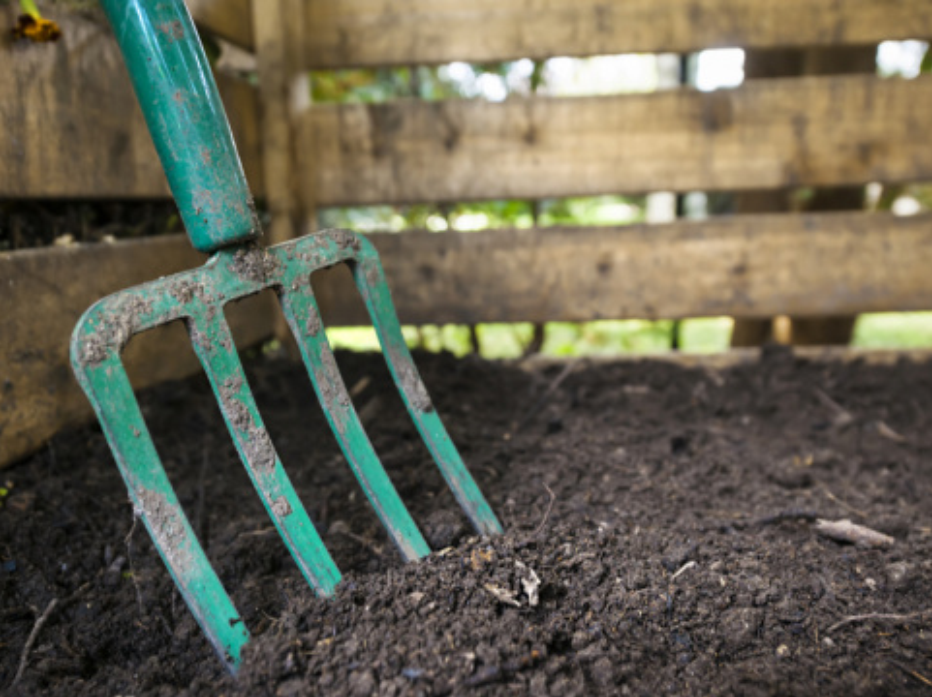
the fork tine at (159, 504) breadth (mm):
22
